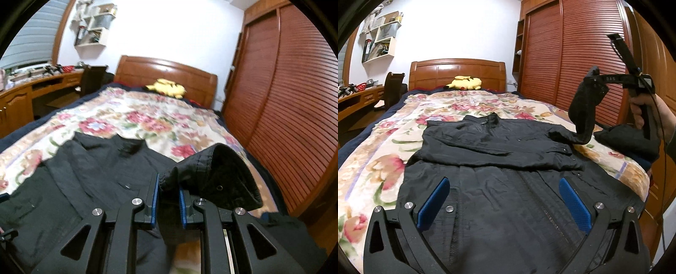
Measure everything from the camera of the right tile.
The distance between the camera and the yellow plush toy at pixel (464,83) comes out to 136.4 centimetres.
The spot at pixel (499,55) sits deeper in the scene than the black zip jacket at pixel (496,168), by 130.1 centimetres.
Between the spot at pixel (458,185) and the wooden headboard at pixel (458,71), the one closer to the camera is the spot at pixel (458,185).
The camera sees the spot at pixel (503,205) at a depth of 19.1 centimetres.
